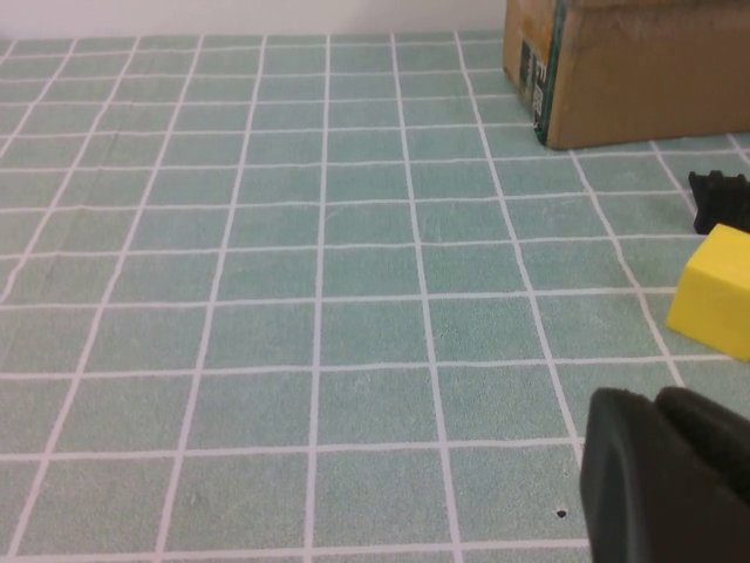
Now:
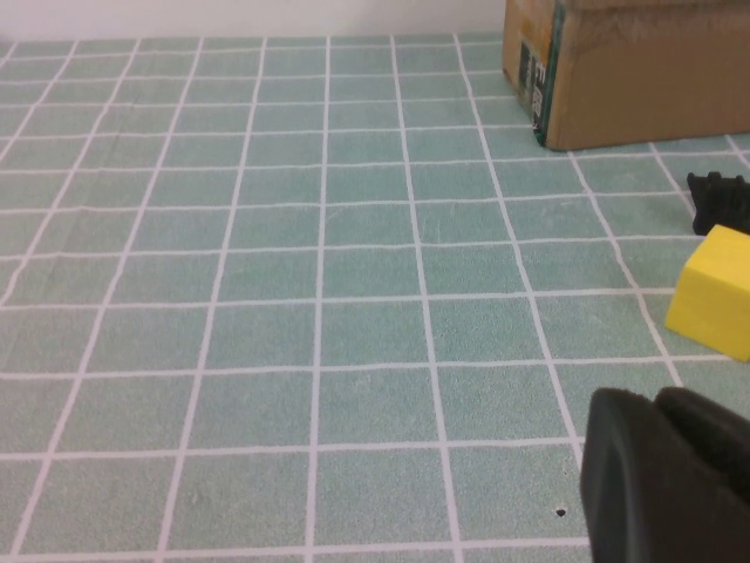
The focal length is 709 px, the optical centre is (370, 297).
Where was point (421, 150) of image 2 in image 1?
[421, 149]
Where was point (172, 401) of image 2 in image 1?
[171, 401]
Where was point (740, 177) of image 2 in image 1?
[741, 176]
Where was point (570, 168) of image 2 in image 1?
[571, 167]
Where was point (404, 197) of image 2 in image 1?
[404, 196]
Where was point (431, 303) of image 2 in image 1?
[431, 302]
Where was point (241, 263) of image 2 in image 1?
[241, 262]
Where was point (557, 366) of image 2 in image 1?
[557, 366]
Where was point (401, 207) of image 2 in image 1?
[401, 205]
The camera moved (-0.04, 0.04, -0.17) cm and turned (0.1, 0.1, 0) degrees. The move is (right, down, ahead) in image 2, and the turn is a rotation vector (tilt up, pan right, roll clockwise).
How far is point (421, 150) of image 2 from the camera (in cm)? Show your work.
Match in image 1: (421, 149)
Lens distortion: small
Without the rotation = (421, 149) rotated by (-0.1, -0.1, 0) degrees = (420, 150)
Disparity in x = 420 - 421 = -1 px, too small to triangulate
Estimated depth: about 42.0 cm
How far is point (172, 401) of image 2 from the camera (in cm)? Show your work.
Match in image 1: (171, 401)
Lens distortion: small
Without the rotation = (171, 401) rotated by (-0.1, -0.1, 0) degrees = (170, 402)
Disparity in x = 170 - 172 = -2 px, too small to triangulate
Estimated depth: about 28.1 cm
